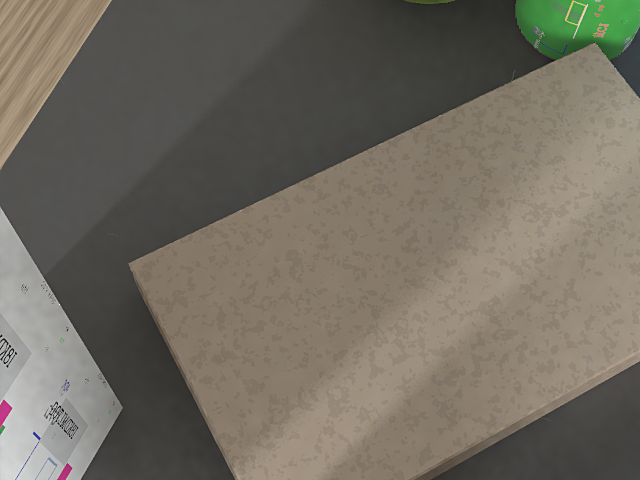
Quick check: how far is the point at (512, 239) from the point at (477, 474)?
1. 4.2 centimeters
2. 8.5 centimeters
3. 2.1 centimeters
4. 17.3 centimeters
2
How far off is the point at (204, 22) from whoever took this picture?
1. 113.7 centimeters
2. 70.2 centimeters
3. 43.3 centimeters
3
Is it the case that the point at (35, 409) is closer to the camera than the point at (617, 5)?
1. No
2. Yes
2
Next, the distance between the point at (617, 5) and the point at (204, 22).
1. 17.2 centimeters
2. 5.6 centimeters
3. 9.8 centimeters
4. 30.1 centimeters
1
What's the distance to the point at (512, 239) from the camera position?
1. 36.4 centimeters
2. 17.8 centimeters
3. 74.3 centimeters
1
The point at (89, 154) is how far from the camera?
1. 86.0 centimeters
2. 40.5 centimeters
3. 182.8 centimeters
2
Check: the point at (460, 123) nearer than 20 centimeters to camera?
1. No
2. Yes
1
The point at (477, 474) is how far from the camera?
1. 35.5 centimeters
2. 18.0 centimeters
1
